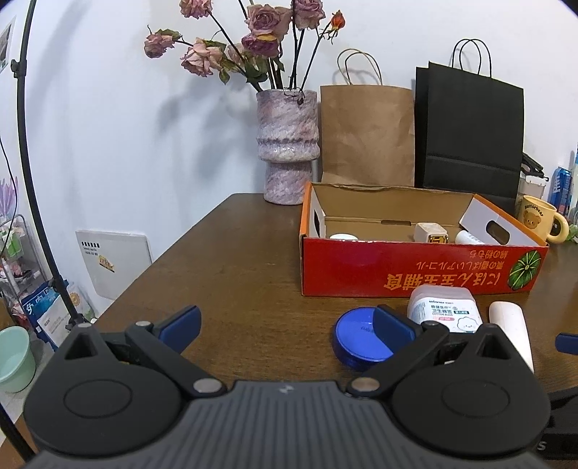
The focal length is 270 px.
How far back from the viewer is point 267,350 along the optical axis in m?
0.219

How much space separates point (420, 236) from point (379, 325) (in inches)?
11.59

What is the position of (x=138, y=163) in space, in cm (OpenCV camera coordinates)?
(-45.8, -23.8, 71.4)

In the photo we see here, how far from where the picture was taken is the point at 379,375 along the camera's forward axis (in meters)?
0.064

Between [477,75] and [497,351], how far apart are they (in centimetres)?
58.9

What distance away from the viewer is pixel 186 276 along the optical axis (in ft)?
1.073

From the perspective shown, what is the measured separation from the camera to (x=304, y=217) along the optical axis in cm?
30.1

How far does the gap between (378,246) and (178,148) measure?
2.084ft

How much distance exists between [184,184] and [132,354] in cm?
71.2

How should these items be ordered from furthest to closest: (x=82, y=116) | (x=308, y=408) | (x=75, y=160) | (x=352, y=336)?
(x=75, y=160), (x=82, y=116), (x=352, y=336), (x=308, y=408)

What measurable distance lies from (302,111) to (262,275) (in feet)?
1.096

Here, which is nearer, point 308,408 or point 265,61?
point 308,408

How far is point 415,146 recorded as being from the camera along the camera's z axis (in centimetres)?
52.7

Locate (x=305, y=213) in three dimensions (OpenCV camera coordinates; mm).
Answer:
(21, -31, 311)

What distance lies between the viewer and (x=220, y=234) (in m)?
0.441

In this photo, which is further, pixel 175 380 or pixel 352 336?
pixel 352 336

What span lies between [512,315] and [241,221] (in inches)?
17.71

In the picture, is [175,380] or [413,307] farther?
[413,307]

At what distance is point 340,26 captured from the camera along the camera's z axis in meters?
0.310

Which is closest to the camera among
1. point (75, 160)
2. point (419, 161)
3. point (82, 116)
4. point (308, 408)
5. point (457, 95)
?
point (308, 408)

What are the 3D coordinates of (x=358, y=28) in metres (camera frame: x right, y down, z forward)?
(0.165, -0.494, 0.466)

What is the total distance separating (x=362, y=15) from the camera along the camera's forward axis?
1.465 feet

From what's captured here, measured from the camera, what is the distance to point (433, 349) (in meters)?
0.074
